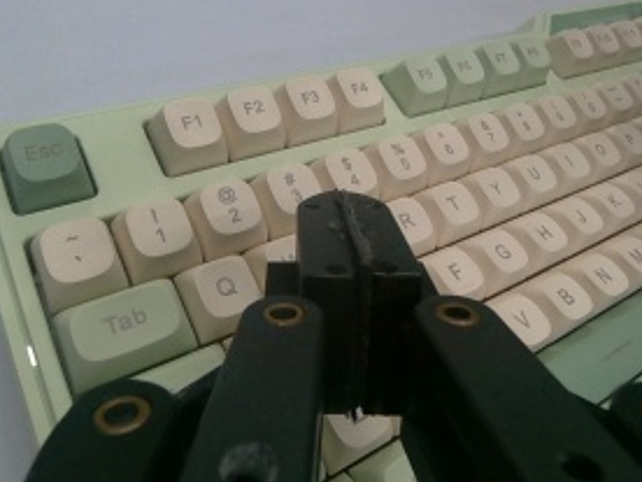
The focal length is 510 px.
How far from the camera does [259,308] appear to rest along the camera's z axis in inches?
2.95

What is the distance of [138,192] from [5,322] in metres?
0.04

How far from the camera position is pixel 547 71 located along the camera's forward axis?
7.98 inches

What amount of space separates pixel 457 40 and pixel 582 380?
0.624 feet

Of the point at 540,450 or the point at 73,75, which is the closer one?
the point at 540,450

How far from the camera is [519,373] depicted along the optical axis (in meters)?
0.06

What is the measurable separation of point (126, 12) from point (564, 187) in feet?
0.60

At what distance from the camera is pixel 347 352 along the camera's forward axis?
0.08m

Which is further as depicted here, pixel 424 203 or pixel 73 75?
pixel 73 75

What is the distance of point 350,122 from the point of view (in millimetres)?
158

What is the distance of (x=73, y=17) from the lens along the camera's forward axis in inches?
7.66

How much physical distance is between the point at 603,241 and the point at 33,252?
17.0 cm

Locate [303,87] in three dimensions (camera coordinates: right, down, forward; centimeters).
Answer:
(-0.5, -4.6, 15.0)

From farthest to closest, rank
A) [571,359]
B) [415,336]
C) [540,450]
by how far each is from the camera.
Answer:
[571,359], [415,336], [540,450]

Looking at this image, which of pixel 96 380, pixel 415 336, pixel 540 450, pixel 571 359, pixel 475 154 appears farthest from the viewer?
pixel 475 154

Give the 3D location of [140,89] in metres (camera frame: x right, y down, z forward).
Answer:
(-0.068, -0.057, 0.186)

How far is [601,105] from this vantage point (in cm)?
20.0

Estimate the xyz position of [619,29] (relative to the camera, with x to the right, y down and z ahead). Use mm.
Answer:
(132, -94, 229)

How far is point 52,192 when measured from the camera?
4.54 inches

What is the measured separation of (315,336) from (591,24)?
0.801 ft

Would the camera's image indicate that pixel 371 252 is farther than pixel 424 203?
No

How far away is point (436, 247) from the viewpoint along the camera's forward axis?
149 millimetres

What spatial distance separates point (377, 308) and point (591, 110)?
0.527ft
